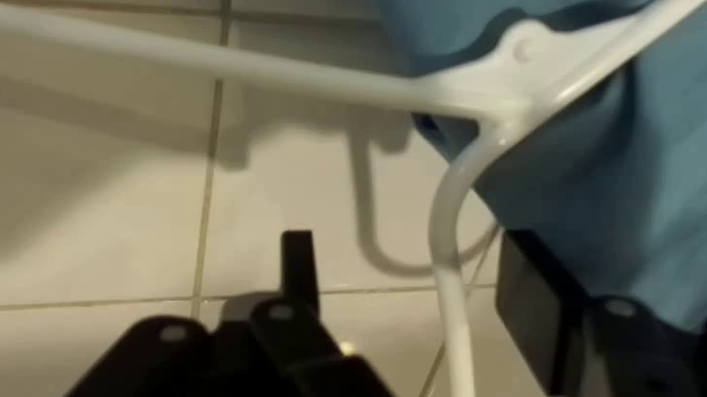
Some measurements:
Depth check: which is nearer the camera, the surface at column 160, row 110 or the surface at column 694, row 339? the surface at column 694, row 339
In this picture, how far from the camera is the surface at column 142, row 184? 21.8 centimeters
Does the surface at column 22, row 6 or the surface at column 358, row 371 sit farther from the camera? the surface at column 22, row 6
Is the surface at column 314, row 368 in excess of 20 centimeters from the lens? no
